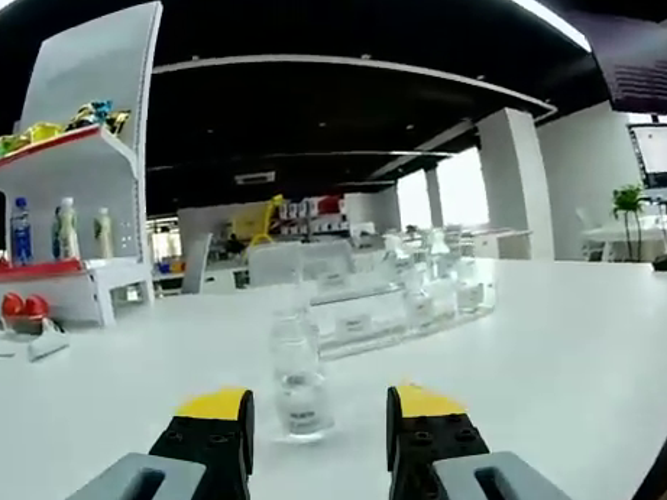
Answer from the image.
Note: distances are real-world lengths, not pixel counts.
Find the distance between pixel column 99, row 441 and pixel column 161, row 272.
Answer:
About 2.73m
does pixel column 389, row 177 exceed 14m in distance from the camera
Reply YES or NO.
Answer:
NO
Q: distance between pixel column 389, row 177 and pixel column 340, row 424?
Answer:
About 6.02m
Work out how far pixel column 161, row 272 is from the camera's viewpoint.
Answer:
About 2.52m
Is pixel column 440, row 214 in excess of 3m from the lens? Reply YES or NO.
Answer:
YES
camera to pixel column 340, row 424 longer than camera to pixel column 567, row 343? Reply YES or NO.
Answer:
NO
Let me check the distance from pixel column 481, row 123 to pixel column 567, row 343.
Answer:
About 4.91m
